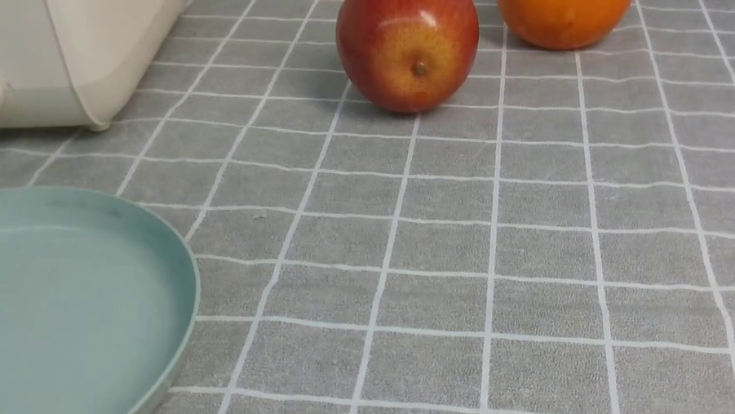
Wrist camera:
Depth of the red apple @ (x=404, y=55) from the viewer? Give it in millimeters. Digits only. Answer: 393
